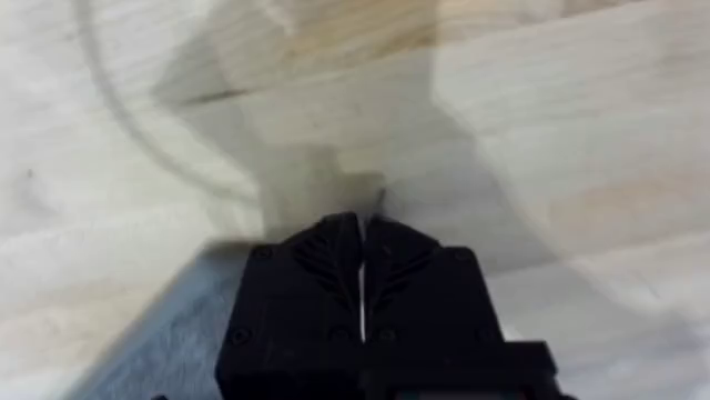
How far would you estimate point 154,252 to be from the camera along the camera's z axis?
209 millimetres

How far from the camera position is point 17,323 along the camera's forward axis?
22.3 cm

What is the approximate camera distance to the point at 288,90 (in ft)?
0.573

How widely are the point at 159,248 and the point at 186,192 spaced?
0.124 feet

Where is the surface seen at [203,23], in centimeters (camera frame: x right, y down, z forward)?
(-6.1, -6.7, 15.9)

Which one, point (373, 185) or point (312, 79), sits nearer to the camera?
point (312, 79)

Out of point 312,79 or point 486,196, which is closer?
point 312,79

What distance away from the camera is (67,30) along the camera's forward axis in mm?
155

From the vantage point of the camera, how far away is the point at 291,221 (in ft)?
0.681

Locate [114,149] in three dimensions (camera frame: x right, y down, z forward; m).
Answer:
(-0.109, -0.020, 0.180)

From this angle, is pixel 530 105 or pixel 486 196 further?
pixel 486 196

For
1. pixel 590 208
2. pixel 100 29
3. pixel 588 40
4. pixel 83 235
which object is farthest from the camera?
pixel 590 208

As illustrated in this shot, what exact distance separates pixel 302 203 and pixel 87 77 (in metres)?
0.104

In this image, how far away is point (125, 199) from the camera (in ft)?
0.631

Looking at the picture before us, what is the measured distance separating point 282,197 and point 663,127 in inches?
7.58

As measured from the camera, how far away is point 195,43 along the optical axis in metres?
0.162

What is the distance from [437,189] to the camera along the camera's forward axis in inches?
8.13

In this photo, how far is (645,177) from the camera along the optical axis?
215mm

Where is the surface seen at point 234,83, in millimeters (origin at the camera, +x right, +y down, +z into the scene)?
(-53, -46, 171)

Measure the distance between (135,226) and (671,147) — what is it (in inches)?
10.76

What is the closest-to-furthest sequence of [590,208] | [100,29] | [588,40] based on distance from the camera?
[100,29], [588,40], [590,208]

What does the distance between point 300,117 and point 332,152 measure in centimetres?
2.2

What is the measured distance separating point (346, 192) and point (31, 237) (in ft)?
0.508
